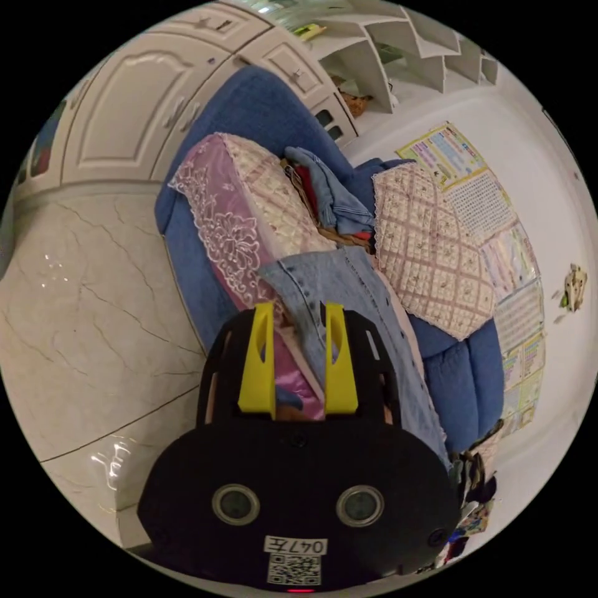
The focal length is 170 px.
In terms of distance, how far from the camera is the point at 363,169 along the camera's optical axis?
7.637ft

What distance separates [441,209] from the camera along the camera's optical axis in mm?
1969

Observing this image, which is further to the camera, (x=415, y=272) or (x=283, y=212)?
(x=415, y=272)

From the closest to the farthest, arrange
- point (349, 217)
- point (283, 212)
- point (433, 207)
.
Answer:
point (283, 212) < point (349, 217) < point (433, 207)

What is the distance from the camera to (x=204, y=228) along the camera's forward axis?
102.7 cm

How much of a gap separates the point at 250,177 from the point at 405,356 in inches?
88.99

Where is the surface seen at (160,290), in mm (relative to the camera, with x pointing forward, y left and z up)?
(1805, 1858, 199)

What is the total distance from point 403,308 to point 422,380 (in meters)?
1.124

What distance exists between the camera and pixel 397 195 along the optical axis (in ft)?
6.968

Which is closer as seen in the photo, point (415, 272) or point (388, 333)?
point (388, 333)

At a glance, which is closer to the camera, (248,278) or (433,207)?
(248,278)

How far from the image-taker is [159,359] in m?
1.535

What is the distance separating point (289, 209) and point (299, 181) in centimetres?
50.4

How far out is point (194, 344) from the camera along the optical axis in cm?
191.2

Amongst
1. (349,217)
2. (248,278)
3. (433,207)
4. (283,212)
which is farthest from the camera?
(433,207)

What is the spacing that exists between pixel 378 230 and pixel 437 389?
9.115ft

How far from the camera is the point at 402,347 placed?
1779 millimetres

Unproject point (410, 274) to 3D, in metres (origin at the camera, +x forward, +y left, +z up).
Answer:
(2.205, -1.527, 0.453)

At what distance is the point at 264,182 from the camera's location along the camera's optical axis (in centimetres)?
110.5

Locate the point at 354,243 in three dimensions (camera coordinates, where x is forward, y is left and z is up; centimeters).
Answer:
(191.3, -58.9, 72.5)

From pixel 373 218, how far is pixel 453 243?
136.0cm

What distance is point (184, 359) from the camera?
178.8 centimetres

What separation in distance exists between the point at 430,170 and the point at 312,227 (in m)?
2.685
